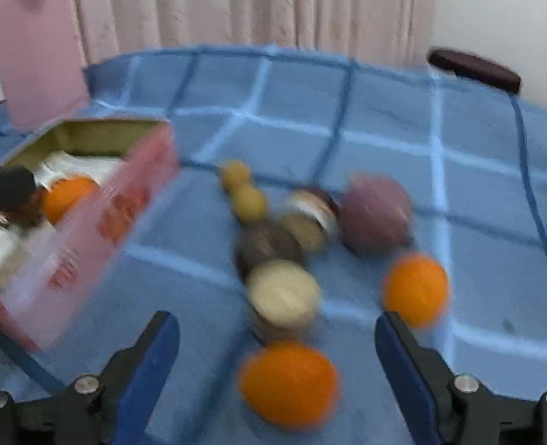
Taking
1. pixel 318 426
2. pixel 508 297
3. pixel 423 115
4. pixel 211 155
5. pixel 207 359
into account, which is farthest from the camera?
pixel 423 115

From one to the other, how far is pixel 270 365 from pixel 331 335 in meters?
0.052

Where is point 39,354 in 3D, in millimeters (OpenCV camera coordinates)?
(-134, 74, 148)

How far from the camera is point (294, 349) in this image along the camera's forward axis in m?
0.131

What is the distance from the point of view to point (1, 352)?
0.144 m

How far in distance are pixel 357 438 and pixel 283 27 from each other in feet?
4.819

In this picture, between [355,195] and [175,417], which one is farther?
[355,195]

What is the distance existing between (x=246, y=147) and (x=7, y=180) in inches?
8.75

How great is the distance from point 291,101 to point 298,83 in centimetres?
2.9

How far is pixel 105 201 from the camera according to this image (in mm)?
192

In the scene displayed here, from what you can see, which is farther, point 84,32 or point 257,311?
point 84,32

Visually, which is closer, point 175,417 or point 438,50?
point 175,417

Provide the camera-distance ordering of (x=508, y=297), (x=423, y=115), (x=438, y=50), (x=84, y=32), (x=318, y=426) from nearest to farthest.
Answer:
1. (x=318, y=426)
2. (x=508, y=297)
3. (x=423, y=115)
4. (x=84, y=32)
5. (x=438, y=50)

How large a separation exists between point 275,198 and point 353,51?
5.855 ft

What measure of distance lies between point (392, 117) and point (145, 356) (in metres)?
0.338

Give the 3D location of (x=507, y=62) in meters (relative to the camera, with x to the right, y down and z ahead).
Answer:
(1.623, -1.126, 1.740)

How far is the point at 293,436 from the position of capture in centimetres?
12.6

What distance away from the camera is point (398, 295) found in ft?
0.525

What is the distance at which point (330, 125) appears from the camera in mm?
343

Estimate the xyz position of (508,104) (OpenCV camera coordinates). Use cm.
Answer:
(27.3, -13.9, 30.6)

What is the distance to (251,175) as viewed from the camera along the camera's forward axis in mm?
276

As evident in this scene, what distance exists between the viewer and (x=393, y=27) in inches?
70.45

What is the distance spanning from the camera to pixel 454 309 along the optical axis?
172 millimetres
